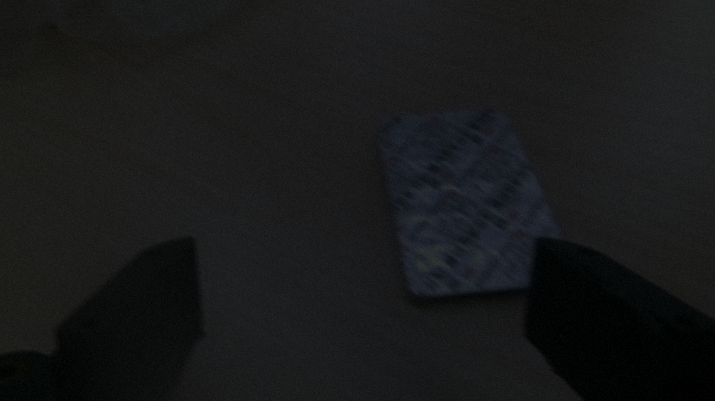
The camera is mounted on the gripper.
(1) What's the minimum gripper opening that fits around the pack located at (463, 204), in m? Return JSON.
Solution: {"answer_m": 0.058}
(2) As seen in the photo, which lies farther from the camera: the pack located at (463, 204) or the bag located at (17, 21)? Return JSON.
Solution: {"answer": "bag"}
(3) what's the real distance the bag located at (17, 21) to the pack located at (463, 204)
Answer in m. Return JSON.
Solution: {"answer_m": 0.243}
